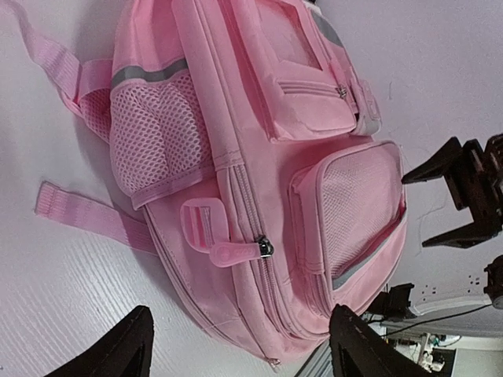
- If a vertical line through the gripper splits the frame and I delete the piece lacking the grey reflective strip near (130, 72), is it the left or right piece that gets deleted?
= right
- From the middle of the image, which direction, left or right, should a sideways sweep go so that it meets the grey reflective strip on its way to the border?
= left
